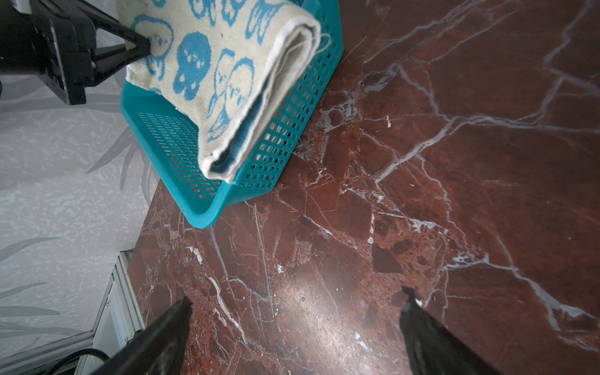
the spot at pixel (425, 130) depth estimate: 19.3 centimeters
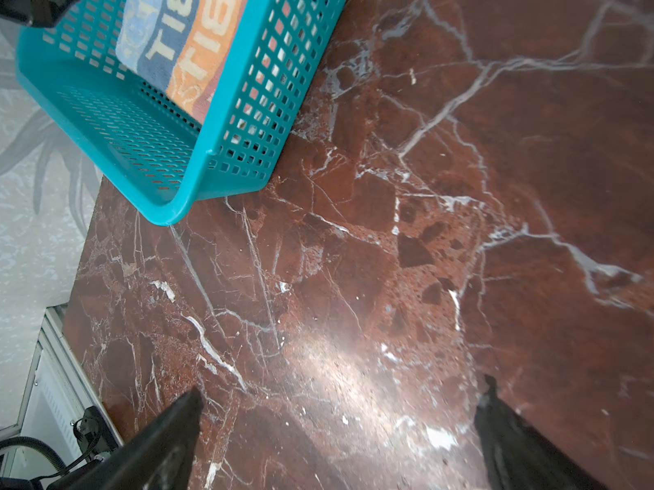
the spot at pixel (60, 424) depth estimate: 49.5 centimeters
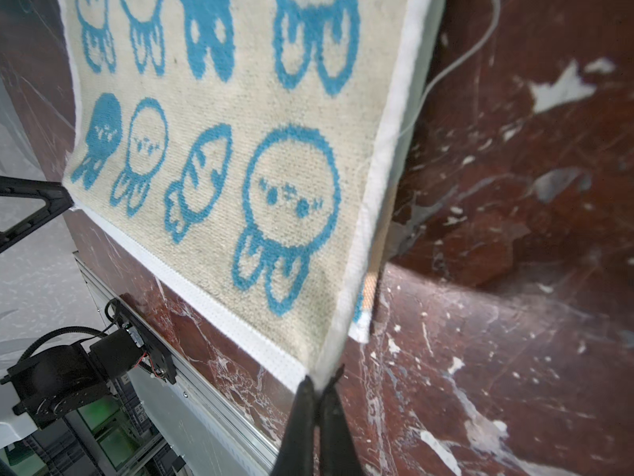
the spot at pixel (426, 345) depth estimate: 12.3 centimeters
